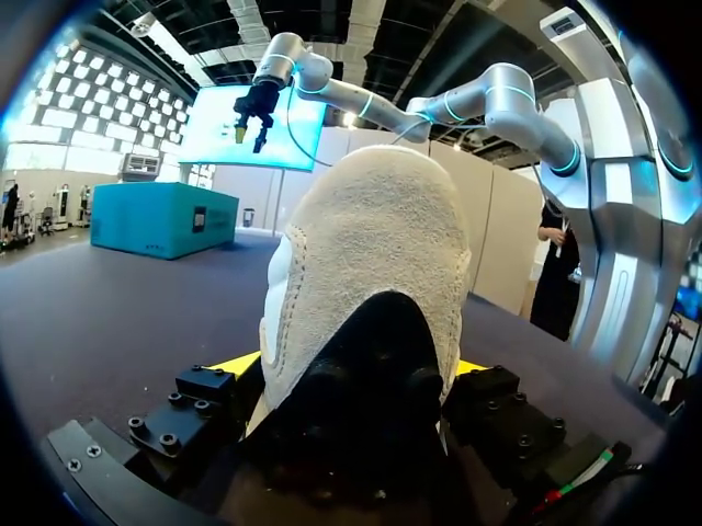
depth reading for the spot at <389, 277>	71 millimeters
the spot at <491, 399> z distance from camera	61 millimeters
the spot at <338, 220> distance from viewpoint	73 millimeters
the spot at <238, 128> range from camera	411 millimeters
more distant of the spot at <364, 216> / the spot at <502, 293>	the spot at <502, 293>
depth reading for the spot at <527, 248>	2174 millimeters
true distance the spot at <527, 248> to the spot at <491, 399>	2974 millimeters
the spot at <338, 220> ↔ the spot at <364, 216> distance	8 millimeters
